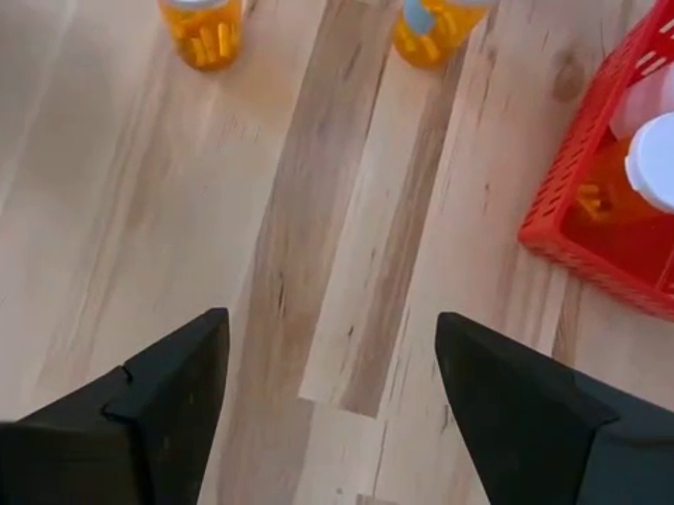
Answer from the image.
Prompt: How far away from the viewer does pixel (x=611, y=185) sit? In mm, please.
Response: 227 millimetres

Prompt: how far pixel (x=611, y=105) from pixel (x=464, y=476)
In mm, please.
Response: 202 millimetres

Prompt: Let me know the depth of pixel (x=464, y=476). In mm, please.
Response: 247 millimetres

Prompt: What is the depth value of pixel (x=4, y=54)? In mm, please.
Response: 234 millimetres

